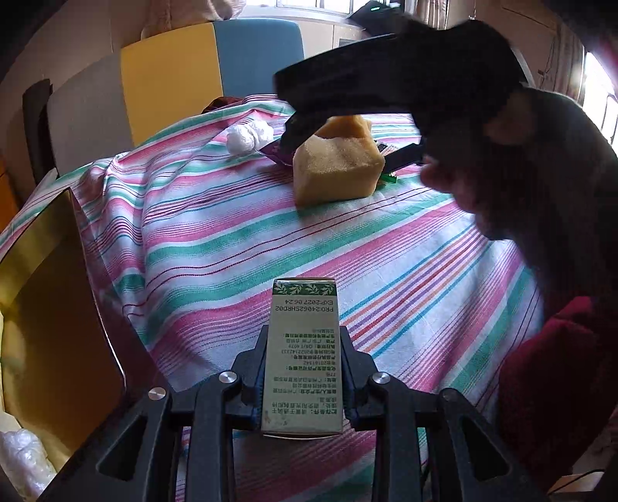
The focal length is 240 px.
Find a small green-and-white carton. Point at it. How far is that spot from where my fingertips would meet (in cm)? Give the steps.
Where the fingertips would meet: at (303, 331), depth ≈ 13.1 cm
Small green-and-white carton: at (303, 347), depth ≈ 8.8 cm
Ahead = object depth - fingertip depth = 8.8 - 13.1 = -4.3 cm
Right of the fingertips ≈ 0.0 cm
Down from the fingertips ≈ -0.5 cm
Straight-line distance = √(ahead² + right² + down²) = √((-4.3)² + 0.0² + (-0.5)²) = 4.3 cm
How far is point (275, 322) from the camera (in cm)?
9.6
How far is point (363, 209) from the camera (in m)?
0.21
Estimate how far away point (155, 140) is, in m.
0.30
